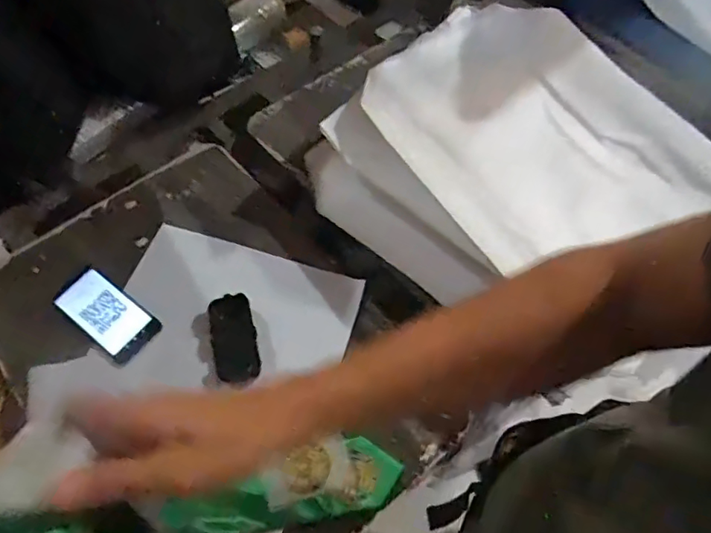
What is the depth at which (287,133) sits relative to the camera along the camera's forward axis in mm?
827

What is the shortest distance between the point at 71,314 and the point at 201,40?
483mm

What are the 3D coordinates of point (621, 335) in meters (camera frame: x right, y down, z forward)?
(0.172, 0.045, 0.372)

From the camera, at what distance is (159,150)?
0.806 metres

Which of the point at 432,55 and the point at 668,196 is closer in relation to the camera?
the point at 668,196

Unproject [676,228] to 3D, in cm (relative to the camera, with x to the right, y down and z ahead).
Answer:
(19.2, -2.3, 34.5)

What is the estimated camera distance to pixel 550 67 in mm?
708

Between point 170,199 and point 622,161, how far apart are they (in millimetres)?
584

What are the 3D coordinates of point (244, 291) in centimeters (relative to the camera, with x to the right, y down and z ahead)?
(-14.3, 3.2, 70.2)

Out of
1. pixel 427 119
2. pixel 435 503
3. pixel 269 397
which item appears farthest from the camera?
pixel 427 119

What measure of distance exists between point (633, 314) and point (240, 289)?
471 mm

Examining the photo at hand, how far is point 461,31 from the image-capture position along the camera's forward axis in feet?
2.391

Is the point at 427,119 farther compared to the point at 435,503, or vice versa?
the point at 427,119

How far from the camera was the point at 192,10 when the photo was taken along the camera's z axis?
2.764ft

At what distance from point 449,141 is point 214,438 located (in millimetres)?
465

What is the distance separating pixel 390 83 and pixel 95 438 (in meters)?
0.543

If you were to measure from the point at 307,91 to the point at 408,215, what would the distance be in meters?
0.346

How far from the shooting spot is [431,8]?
4.078 ft

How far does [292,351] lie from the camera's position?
0.677 m

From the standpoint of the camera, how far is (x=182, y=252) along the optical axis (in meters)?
0.732

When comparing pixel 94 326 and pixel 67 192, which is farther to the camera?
pixel 67 192

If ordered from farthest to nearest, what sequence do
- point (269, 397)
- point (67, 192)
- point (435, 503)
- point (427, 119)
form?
point (67, 192) → point (427, 119) → point (435, 503) → point (269, 397)

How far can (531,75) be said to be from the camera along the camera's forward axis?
2.322 ft
